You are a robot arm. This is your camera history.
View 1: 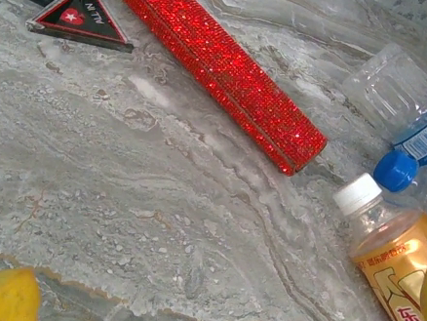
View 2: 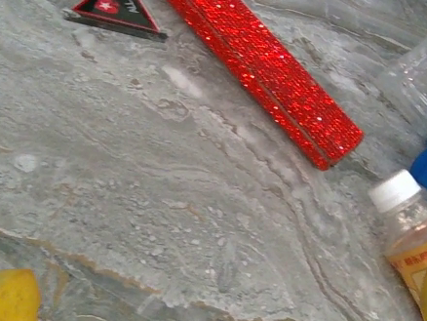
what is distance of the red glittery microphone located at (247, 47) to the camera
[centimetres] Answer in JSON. {"result_cm": 25.3}
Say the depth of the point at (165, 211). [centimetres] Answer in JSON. {"result_cm": 21.8}
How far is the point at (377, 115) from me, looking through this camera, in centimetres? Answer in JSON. {"result_cm": 33.1}
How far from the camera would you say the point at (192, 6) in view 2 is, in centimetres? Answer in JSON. {"result_cm": 25.8}
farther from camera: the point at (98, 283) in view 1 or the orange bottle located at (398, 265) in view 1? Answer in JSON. {"result": "orange bottle located at (398, 265) in view 1"}
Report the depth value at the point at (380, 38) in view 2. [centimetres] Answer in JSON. {"result_cm": 39.3}
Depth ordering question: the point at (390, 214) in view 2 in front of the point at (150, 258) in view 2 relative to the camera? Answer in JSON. {"result": false}
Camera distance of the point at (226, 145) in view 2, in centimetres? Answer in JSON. {"result_cm": 25.4}
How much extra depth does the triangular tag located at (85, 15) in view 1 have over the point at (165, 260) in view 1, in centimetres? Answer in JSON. {"result_cm": 4.8}
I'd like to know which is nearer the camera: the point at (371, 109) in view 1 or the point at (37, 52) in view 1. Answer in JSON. {"result": "point at (37, 52) in view 1"}
